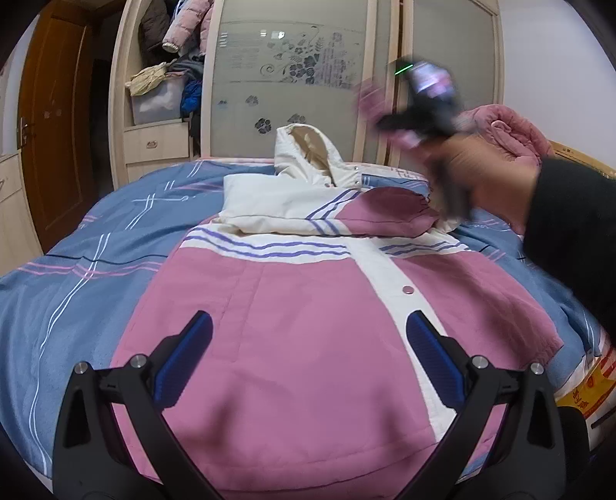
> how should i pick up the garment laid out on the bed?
grip it gently by a fabric edge and lift slowly so it doesn't bunch up.
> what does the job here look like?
it looks like someone is folding or arranging clothes using hand-held grippers.
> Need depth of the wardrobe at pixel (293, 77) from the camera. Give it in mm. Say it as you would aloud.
nine hundred twenty-seven millimetres
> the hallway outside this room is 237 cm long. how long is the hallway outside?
237 cm
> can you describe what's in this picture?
a pink and white garment with blue stripes is spread over a blue-covered bed, with a frosted-door wardrobe behind it, gripper fingers in front and a blurry arm holding a device on the right.
